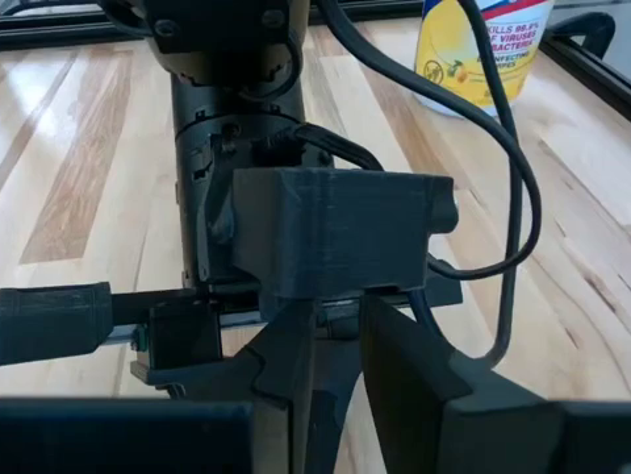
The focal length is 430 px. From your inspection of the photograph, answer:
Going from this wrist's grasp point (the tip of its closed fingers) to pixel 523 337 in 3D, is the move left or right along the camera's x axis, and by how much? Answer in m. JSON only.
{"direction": "right", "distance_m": 0.117}

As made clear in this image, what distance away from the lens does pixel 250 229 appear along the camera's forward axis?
12.0 cm

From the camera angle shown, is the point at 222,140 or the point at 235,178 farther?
the point at 222,140

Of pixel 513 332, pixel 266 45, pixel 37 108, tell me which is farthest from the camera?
pixel 37 108

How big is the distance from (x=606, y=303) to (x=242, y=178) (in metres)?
0.258

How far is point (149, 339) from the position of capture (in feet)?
0.442

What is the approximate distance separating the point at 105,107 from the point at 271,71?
379mm

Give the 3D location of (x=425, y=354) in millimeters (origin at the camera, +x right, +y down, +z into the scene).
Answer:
(18, 20, 72)

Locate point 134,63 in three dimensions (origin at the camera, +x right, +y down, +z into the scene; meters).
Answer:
(-0.227, -0.216, 0.524)

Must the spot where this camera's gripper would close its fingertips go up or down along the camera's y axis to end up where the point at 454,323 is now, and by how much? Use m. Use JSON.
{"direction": "down", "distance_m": 0.033}

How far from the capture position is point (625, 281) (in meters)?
0.286

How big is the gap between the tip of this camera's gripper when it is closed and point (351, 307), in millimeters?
62

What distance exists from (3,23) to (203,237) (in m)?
0.654

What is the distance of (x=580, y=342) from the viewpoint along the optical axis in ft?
0.834

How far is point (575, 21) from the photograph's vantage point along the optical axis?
0.517m

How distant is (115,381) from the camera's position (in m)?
0.235

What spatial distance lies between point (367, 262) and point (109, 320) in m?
0.082

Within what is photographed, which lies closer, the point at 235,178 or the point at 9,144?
the point at 235,178

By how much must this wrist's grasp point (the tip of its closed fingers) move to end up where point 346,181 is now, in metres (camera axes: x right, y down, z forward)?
(0.002, -0.032, -0.008)

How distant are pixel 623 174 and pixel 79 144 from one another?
486 mm

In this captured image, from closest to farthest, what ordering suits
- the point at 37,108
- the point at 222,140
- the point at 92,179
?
the point at 222,140 < the point at 92,179 < the point at 37,108

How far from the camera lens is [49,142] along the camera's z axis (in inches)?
15.89

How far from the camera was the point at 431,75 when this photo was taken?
41.4 centimetres

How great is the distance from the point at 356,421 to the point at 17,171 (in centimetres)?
36.1

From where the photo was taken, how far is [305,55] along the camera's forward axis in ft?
1.741

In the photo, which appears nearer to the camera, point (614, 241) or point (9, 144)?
point (614, 241)

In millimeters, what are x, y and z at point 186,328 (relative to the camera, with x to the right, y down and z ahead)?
(-43, 30, 138)
